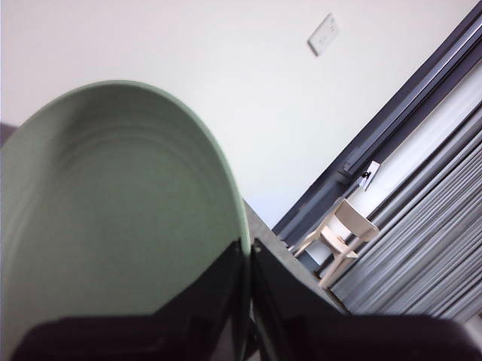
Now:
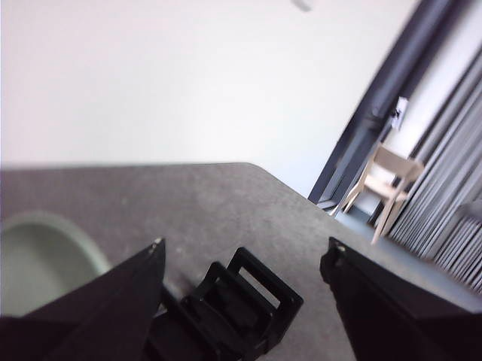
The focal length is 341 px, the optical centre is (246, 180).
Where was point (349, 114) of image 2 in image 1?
[327, 163]
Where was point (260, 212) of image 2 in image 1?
hidden
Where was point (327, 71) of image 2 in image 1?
[319, 116]
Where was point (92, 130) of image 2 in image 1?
hidden
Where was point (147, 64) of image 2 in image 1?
[154, 55]
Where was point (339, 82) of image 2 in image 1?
[326, 130]
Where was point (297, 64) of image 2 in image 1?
[295, 101]
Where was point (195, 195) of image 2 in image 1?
hidden
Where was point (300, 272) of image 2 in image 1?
hidden
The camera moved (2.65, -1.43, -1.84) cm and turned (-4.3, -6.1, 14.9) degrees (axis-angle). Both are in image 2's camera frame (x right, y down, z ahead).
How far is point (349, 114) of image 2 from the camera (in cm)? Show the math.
In image 1: (327, 163)
Lens distortion: small
Without the rotation = (327, 163) rotated by (4.3, 6.1, -14.9) degrees = (356, 111)
Shift in x = 356 − 349 = 7 px, too small to triangulate
Depth by eye ≈ 147.1 cm
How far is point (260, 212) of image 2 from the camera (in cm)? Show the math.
In image 1: hidden, so can't triangulate
Depth by eye ≈ 81.2 cm
